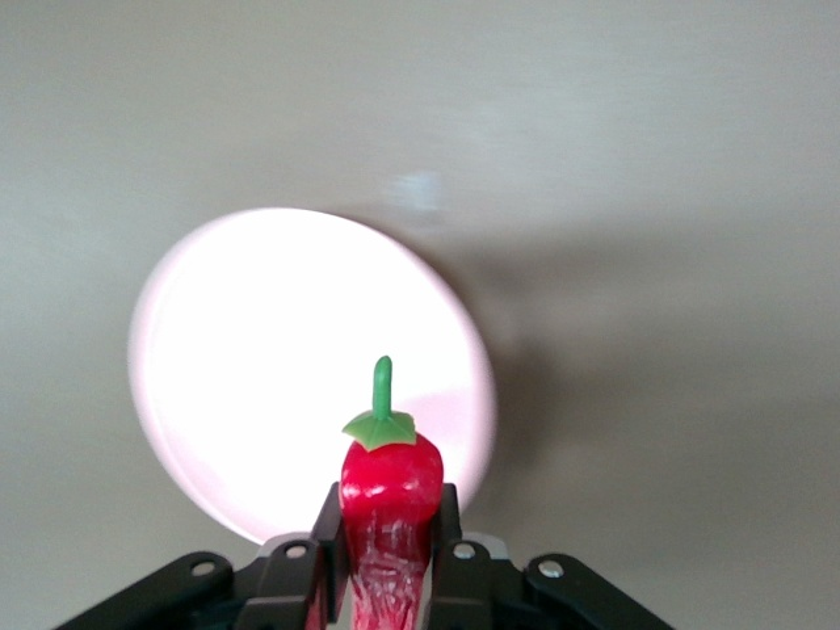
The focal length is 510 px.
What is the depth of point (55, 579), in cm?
37.5
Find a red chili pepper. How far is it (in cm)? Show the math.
Pixel: (391, 471)
Endpoints: (340, 493), (440, 493)
Apparent span = 440 − 340 = 100 px
True span ≈ 2.7 cm
Depth = focal length × true span ÷ apparent span = 510 × 2.7 ÷ 100 = 13.8 cm
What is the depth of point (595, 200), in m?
0.24
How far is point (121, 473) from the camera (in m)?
0.34
